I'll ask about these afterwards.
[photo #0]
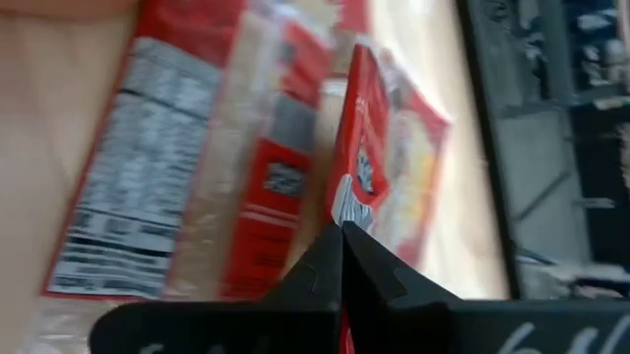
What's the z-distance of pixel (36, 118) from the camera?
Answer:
0.121 m.
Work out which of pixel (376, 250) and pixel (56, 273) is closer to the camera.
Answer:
Pixel (376, 250).
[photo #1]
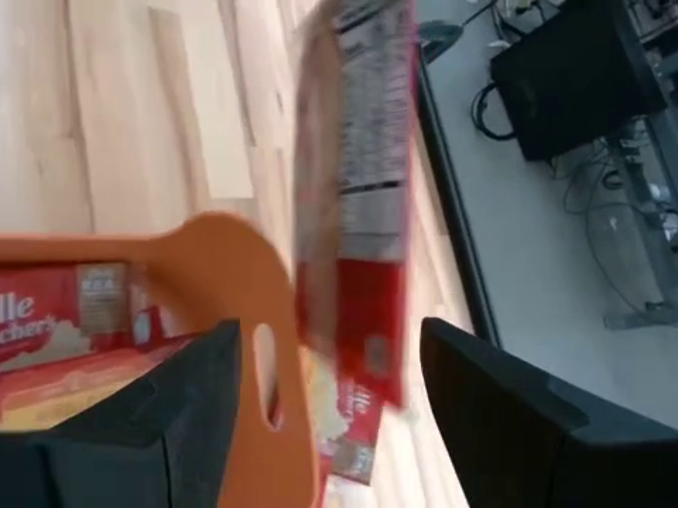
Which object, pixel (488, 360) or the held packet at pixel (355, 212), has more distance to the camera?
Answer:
The held packet at pixel (355, 212).
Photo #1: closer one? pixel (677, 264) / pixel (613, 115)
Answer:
Pixel (613, 115).
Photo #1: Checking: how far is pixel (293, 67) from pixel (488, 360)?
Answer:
0.445 m.
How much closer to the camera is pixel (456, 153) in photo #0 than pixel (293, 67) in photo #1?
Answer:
0.105 m.
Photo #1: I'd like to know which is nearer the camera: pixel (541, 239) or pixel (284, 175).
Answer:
Pixel (284, 175).
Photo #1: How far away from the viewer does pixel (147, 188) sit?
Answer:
0.339 m.
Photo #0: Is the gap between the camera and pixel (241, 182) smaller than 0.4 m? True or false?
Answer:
True.
